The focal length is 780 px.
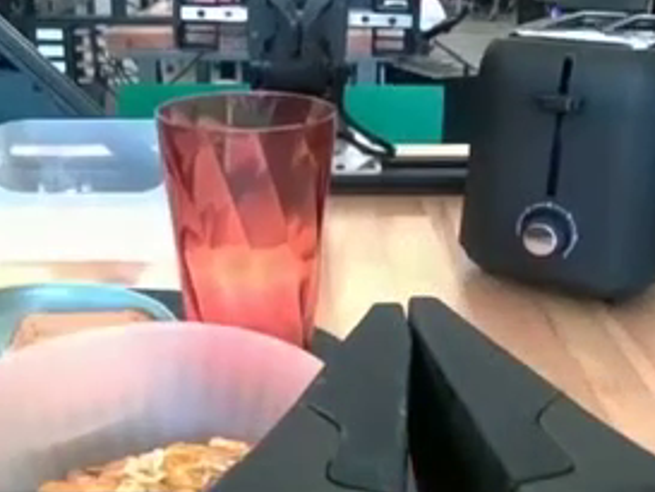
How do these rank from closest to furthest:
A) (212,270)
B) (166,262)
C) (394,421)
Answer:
(394,421) < (212,270) < (166,262)

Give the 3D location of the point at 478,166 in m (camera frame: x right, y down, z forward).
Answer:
(0.109, -0.058, 0.565)

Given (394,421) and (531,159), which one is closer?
(394,421)

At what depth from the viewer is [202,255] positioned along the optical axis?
38.5cm

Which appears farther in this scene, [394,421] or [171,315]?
[171,315]

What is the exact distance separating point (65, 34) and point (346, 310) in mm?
1826

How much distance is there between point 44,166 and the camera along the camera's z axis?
0.719 meters

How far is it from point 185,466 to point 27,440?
0.237 ft

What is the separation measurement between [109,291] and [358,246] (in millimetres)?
222

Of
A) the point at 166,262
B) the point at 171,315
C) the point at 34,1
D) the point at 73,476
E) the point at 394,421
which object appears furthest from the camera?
the point at 34,1

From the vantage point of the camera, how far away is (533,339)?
0.502m

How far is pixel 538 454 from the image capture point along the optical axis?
0.211ft

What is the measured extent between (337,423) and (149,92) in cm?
199.0

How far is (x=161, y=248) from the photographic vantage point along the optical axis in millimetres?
621

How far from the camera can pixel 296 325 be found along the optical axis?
0.406 m

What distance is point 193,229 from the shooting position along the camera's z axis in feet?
1.249

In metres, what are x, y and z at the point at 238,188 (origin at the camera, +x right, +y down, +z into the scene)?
(-0.042, -0.027, 0.362)

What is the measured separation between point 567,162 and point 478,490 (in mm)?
475

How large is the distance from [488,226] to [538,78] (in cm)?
11.2

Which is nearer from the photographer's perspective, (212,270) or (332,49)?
(212,270)

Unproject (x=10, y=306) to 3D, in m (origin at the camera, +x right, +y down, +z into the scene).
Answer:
(-0.209, 0.039, 0.509)

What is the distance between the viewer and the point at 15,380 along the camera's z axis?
1.089 ft

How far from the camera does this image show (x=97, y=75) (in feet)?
7.000
